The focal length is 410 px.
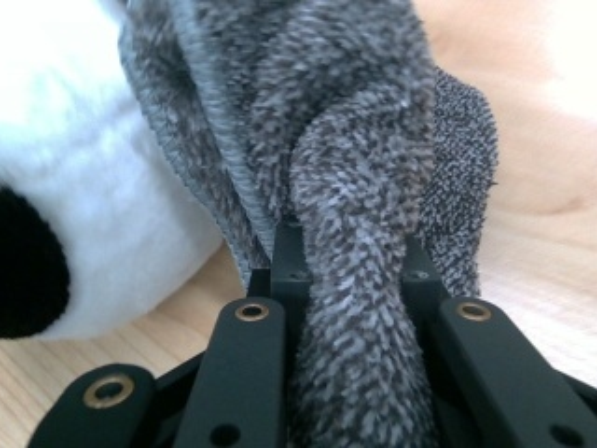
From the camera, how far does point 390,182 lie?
0.087m

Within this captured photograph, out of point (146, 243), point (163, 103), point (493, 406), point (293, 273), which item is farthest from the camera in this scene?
point (146, 243)

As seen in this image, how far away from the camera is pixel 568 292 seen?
13.6 centimetres

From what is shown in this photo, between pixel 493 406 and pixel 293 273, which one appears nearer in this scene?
pixel 493 406

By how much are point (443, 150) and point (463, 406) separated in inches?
3.13

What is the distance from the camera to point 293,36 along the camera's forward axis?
8.6cm

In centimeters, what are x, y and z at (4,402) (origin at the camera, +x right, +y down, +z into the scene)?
(-11.7, 7.1, 16.3)

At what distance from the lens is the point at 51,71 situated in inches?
3.86

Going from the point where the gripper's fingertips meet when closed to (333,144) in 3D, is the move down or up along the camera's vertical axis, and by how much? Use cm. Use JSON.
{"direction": "up", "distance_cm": 2.4}

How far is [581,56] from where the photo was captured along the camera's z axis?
17.2cm

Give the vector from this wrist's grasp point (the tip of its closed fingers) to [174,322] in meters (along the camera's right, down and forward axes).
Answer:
(-0.060, 0.032, 0.049)

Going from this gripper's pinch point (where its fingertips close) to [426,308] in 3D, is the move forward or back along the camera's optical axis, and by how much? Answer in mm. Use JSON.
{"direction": "back", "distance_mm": 34}

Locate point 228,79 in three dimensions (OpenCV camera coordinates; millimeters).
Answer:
(-15, -31, 87)

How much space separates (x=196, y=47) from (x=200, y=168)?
0.090 ft

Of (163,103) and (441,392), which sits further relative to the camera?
(163,103)

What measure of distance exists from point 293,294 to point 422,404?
1.14 inches

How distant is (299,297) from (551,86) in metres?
0.159

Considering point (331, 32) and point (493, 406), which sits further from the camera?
point (331, 32)

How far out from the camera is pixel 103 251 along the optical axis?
114 millimetres

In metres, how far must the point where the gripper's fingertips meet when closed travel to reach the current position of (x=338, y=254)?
0.034

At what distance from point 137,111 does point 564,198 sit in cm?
14.9

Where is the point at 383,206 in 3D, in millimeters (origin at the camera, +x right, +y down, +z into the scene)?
(18, -4, 84)

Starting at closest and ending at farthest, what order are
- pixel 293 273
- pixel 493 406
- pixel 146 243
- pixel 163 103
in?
pixel 493 406
pixel 293 273
pixel 163 103
pixel 146 243

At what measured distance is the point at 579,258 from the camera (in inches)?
5.49

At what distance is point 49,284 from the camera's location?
0.108 meters

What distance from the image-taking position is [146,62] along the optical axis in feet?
0.349

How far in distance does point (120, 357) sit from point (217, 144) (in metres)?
0.110
